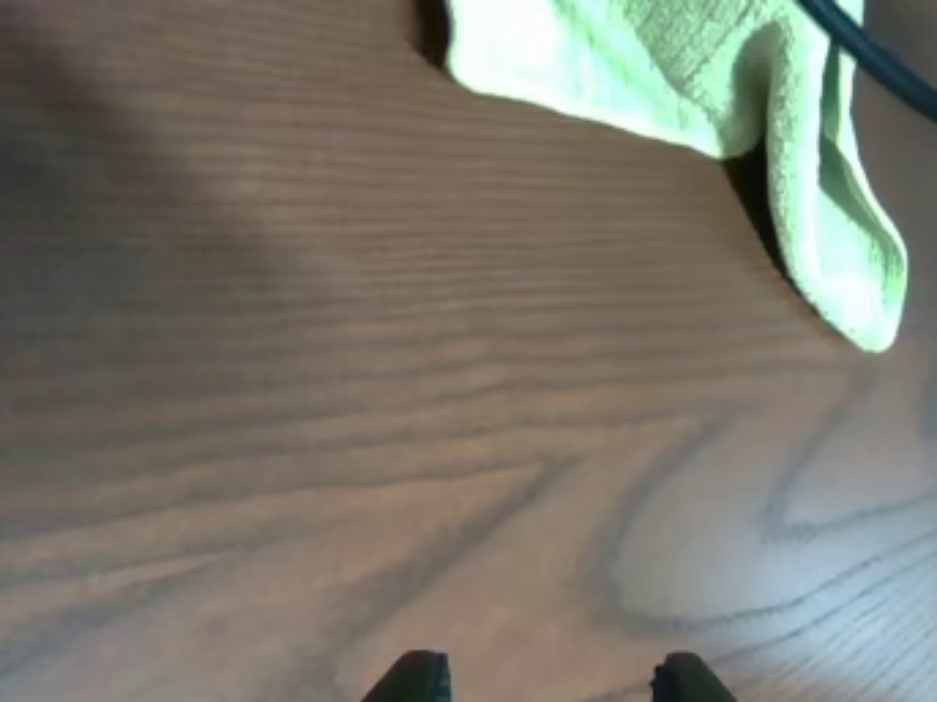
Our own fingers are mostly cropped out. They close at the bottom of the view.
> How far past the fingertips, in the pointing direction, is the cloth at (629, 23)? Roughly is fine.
10 inches.
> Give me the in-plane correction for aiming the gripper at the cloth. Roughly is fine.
Right: 1 inch, up: 2 inches.
